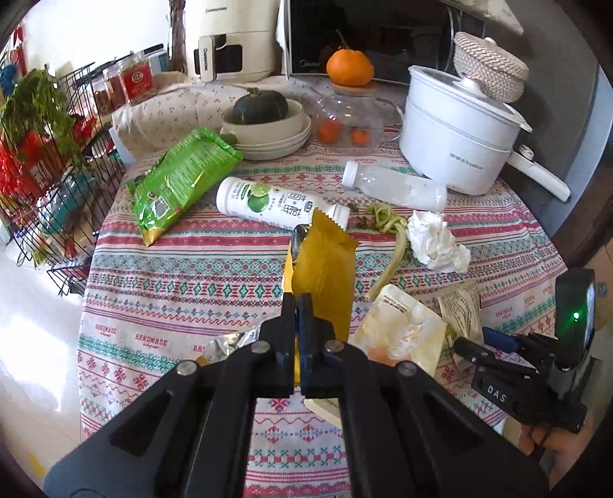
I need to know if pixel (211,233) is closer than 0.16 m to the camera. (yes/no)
No.

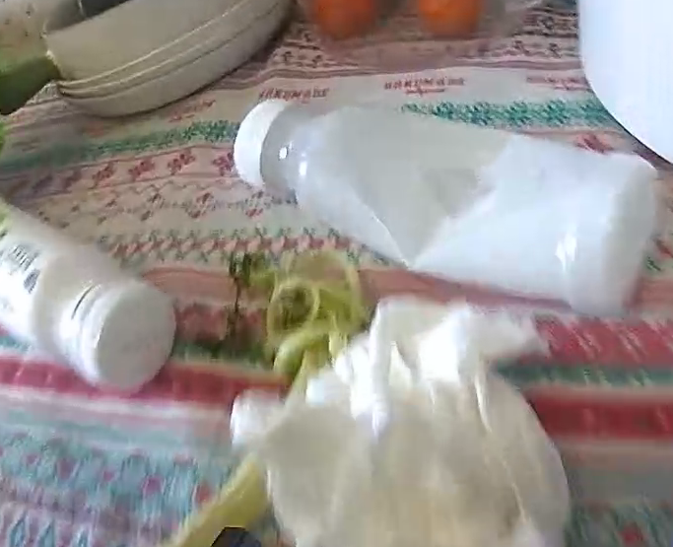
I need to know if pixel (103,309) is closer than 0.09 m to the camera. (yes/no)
No.

